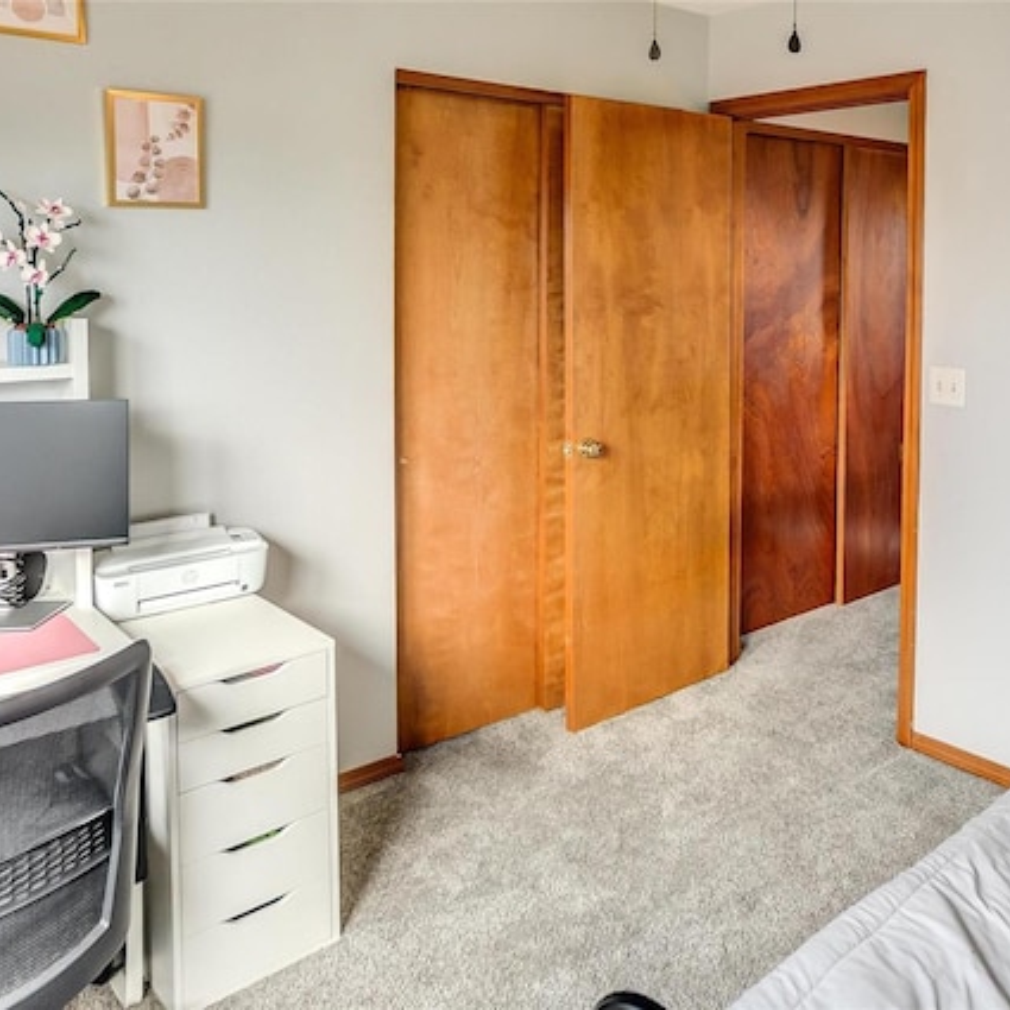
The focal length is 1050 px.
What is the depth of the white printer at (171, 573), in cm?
232.4
